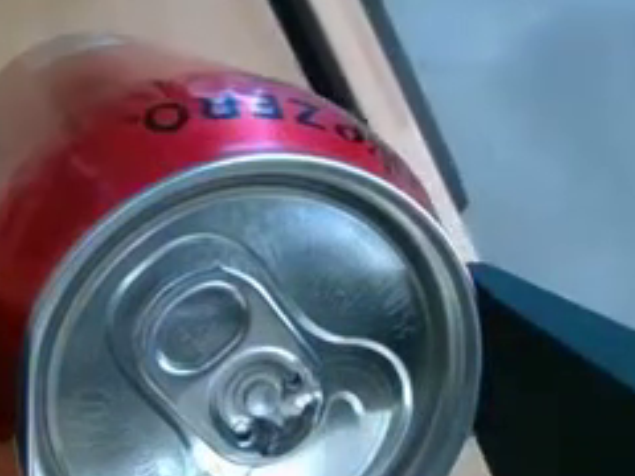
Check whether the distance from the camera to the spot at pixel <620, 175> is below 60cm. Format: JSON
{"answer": false}

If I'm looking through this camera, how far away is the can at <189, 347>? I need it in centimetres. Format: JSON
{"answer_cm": 9.3}

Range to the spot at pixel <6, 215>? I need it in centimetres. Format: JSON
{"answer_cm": 9.3}

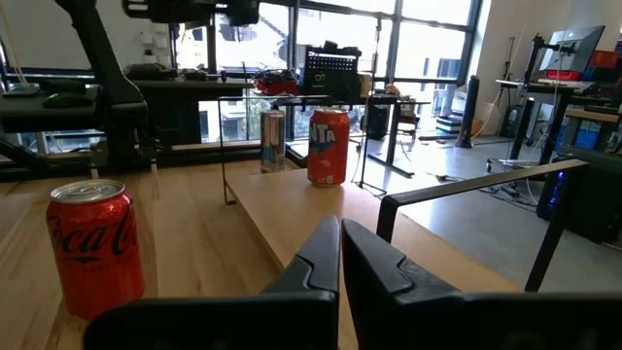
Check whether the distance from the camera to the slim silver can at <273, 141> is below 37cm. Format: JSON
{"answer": false}

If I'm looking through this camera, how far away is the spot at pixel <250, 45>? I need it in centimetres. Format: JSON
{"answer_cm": 371.0}

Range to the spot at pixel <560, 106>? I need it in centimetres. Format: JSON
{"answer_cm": 308.1}

